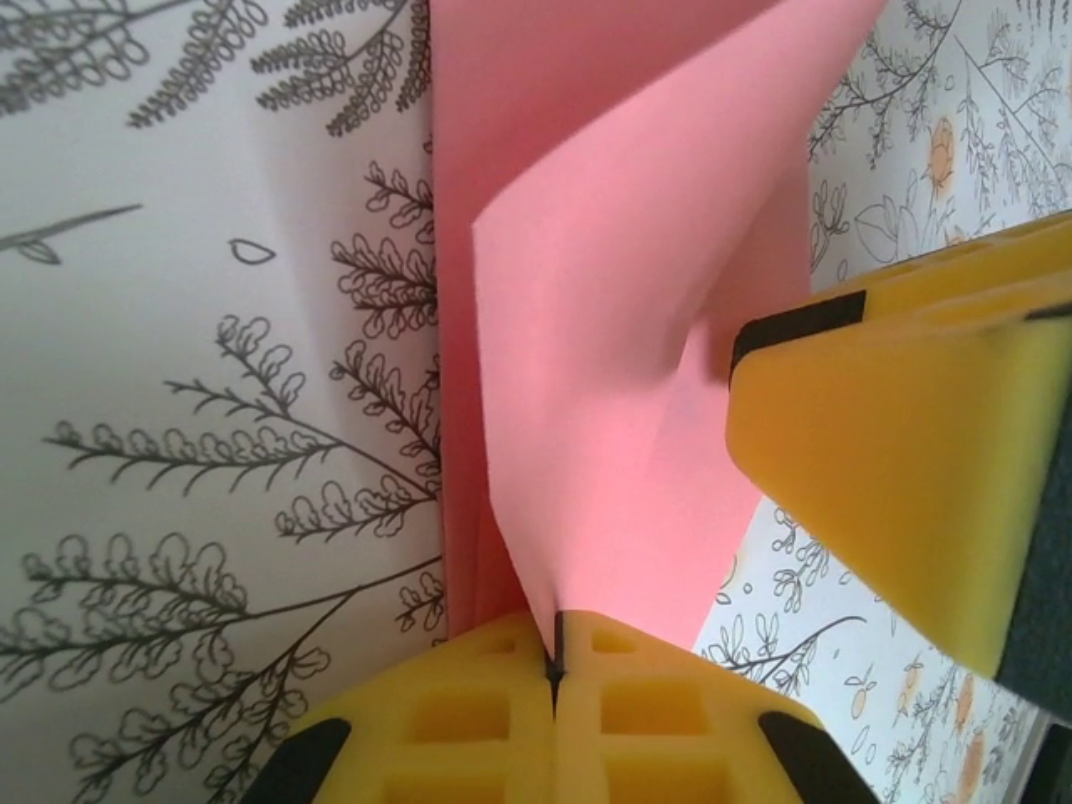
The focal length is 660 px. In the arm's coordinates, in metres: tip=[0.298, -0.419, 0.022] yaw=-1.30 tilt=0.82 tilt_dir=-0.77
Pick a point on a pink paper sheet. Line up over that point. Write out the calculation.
Pink paper sheet: pixel (623, 188)
Where the gripper would land: (535, 633)
Offset right in the picture ≈ 0.006 m
Offset up in the picture ≈ 0.064 m
Picture right, in the arm's axes = (cos(yaw), sin(yaw)) = (cos(-1.30), sin(-1.30)) = (0.267, -0.964)
Picture up, in the arm's axes = (-sin(yaw), cos(yaw)) = (0.964, 0.267)
Move = offset right * picture right + offset up * picture up = 0.006 * (0.267, -0.964) + 0.064 * (0.964, 0.267) = (0.063, 0.011) m
Target = tip + move = (0.298, -0.419) + (0.063, 0.011) = (0.361, -0.408) m
Length of the move = sqrt(0.063^2 + 0.011^2) = 0.064 m
Lined up to begin with (within 0.02 m)? 0.064 >= 0.02, so no
